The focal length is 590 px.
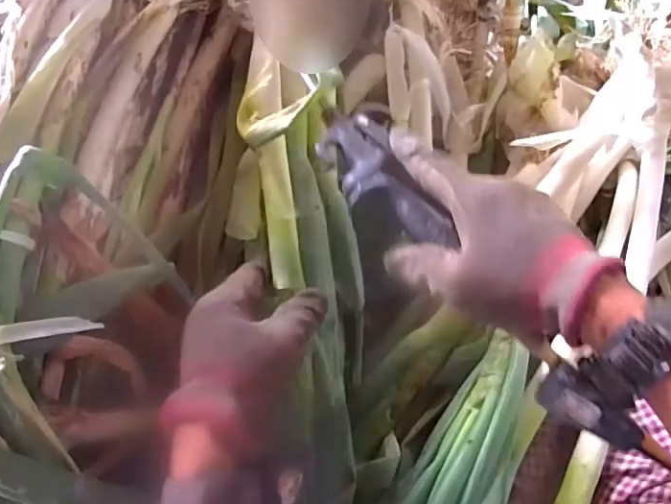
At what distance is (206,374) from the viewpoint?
0.331 m

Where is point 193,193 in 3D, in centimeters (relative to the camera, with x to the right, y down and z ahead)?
(-12.9, -5.6, 52.8)

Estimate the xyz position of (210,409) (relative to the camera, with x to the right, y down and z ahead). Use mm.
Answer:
(-72, 89, 322)

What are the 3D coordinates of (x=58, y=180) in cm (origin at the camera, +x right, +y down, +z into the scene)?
(-18.4, -5.4, 36.2)

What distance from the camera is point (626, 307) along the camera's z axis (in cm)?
27.9

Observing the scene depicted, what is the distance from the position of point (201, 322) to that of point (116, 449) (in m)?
0.162

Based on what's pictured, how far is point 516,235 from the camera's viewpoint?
0.307 m

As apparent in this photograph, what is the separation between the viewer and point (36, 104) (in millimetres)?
388

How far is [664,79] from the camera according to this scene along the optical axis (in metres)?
0.488

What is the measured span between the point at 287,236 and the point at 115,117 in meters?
0.176

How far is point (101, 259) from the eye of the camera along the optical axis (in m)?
0.439

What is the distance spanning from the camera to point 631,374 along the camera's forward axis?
0.273m

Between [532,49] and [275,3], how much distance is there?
0.245 meters

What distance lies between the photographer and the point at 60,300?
42.4 centimetres

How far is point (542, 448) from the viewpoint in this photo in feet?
1.438
